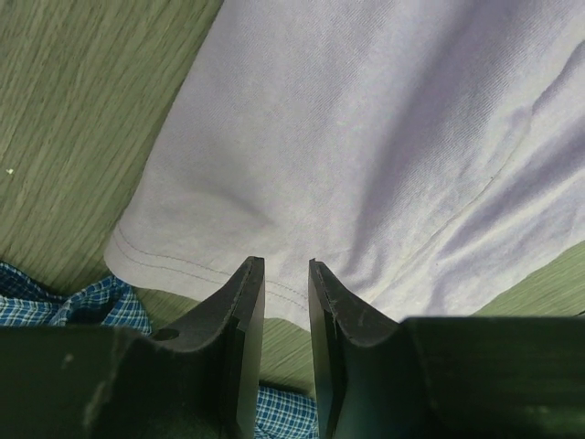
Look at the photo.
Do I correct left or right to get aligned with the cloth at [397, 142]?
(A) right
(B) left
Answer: A
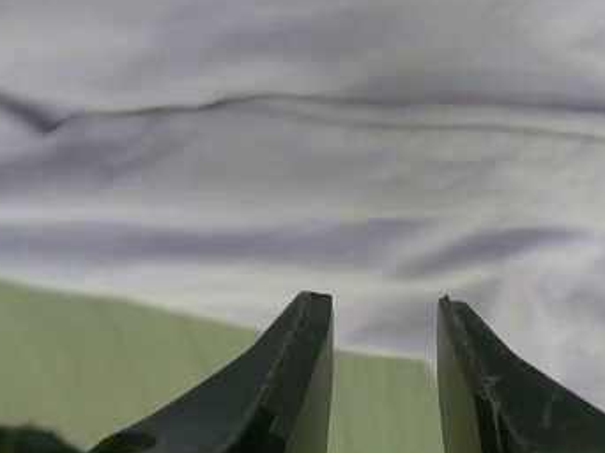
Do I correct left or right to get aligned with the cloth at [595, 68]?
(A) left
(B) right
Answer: B
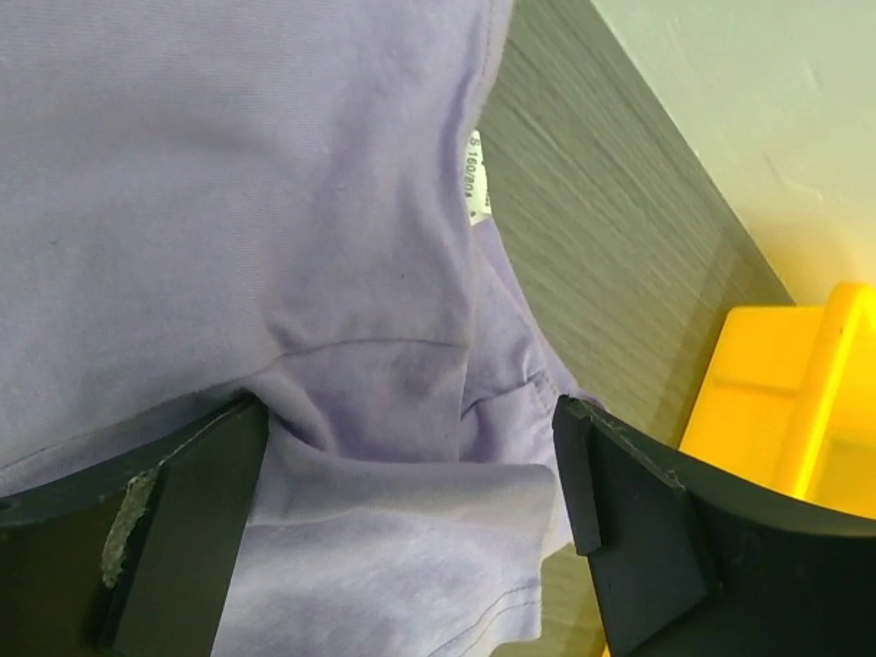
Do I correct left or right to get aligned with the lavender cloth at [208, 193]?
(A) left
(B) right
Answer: A
